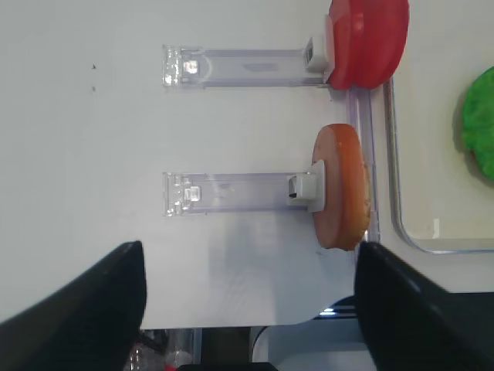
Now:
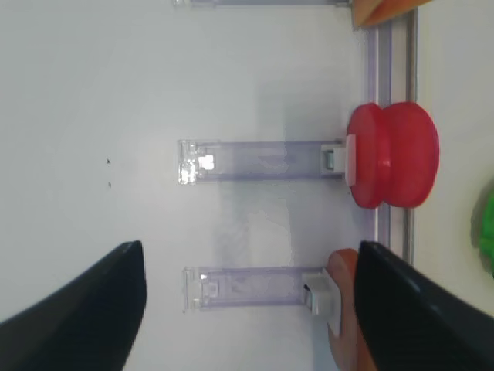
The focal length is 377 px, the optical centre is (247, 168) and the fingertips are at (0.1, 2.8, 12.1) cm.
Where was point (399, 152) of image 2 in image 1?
[372, 19]
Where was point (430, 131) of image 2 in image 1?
out of view
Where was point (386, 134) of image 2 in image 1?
out of view
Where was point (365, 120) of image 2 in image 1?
[340, 2]
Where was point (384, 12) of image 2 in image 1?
out of view
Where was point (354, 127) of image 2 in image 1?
[331, 14]
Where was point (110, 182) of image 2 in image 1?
[94, 87]
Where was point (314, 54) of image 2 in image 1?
out of view
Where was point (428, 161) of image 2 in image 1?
[399, 16]
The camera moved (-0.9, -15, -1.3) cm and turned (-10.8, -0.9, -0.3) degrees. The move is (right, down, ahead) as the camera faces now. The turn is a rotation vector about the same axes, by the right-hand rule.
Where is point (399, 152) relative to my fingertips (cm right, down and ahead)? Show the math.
Same point in image 1: (372, 19)
Lens distortion: small
With the camera's turn undone = (372, 19) rotated by (10.8, 0.9, 0.3) degrees = (393, -71)
Parallax in y = -71 - 152 = -223 px
Pixels from centre = -71 - 168 = -239 px
Depth = (focal length · move down - pixels from centre · move ahead) / parallax = (377 · (-15) - (-239) · (-1.3)) / (-223) = (-5655 - 310.7) / (-223) = -5965.7 / (-223) = 26.8 cm
Right of the camera = (x - centre x) · depth / focal length = (399 - 247) · 26.8 / 377 = 10.8 cm
Down from the camera = (y - centre y) · depth / focal length = (152 - 168) · 26.8 / 377 = -1.1 cm
From the fingertips = (right, down, depth) - fingertips = (10.8, -1.1, 26.8) - (0.1, 2.8, 12.1) = (10.7, -3.9, 14.7) cm
Between the fingers? no
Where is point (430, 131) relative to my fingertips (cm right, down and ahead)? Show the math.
Same point in image 1: out of view, so can't triangulate
Depth by eye ≈ 26.2 cm
Right of the camera ≈ 12.5 cm
Down from the camera ≈ -2.6 cm
From the fingertips = (right, down, depth) - fingertips = (12.5, -2.6, 26.2) - (0.1, 2.8, 12.1) = (12.4, -5.4, 14.1) cm
Between the fingers? no
